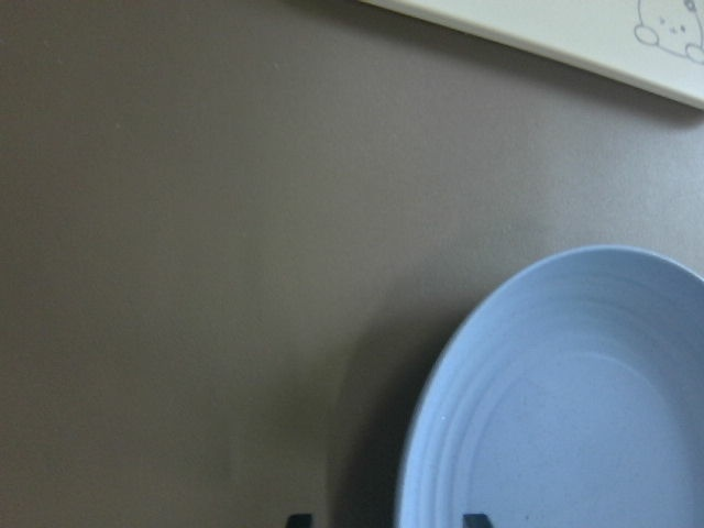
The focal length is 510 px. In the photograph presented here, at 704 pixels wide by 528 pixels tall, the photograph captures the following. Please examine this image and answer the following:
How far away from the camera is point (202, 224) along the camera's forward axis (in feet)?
0.640

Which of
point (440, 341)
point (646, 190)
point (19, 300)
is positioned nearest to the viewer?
point (19, 300)

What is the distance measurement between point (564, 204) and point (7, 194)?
24.1cm

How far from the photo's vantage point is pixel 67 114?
186 mm

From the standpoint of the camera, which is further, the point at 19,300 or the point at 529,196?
the point at 529,196

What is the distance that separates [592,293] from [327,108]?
14.7 centimetres

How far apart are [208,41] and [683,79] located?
0.271 m

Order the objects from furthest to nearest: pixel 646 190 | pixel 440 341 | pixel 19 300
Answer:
pixel 646 190 → pixel 440 341 → pixel 19 300

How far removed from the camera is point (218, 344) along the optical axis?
0.621 feet

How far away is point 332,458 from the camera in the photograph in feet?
0.646

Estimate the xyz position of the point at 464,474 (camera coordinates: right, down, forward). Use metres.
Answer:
(0.046, 0.086, 0.211)

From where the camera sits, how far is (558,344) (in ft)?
0.779

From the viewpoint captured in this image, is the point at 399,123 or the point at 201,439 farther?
the point at 399,123

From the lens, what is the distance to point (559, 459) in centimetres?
22.9

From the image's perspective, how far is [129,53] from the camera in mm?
197

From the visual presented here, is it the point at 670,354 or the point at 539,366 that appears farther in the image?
the point at 670,354

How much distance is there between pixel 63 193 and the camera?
7.11 inches

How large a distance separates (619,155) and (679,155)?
1.83 inches

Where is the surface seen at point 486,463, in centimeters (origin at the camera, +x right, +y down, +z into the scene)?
(5.7, 8.3, 21.6)

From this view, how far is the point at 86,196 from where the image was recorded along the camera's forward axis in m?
0.183

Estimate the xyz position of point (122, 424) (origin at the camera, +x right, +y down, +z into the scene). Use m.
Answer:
(-0.078, 0.054, 0.174)

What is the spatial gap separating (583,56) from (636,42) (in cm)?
4.5

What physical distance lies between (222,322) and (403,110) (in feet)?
0.411
